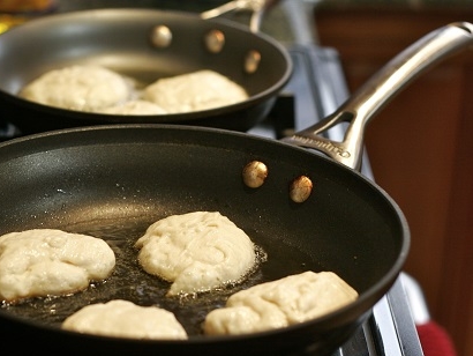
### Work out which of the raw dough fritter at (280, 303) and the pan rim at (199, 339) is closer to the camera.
pan rim

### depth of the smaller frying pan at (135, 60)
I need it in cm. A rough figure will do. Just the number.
116

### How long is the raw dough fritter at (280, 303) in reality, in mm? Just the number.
88

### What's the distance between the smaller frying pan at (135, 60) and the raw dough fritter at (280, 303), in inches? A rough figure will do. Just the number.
18

